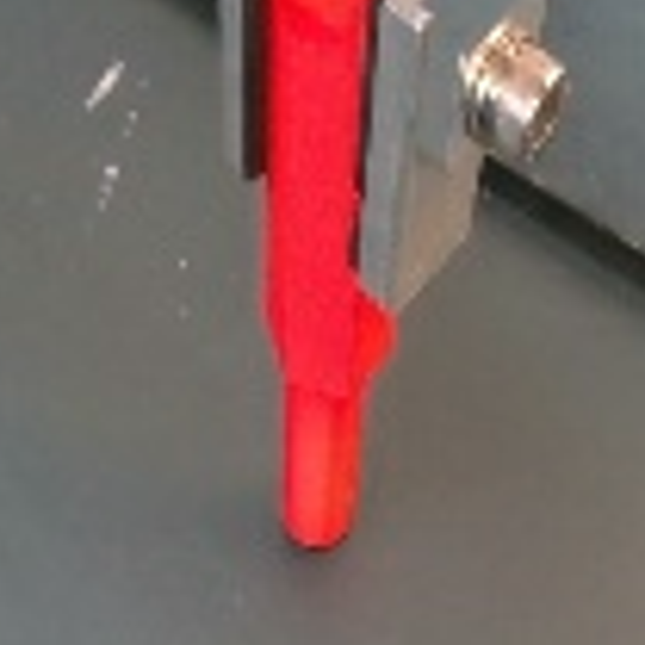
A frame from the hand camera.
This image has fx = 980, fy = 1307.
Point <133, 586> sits 20.0 cm from the camera.
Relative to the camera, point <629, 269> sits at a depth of 24.9 cm.
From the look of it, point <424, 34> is 11.5 cm from the camera.
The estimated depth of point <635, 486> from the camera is 21.7 cm.
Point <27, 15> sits 29.3 cm from the camera.
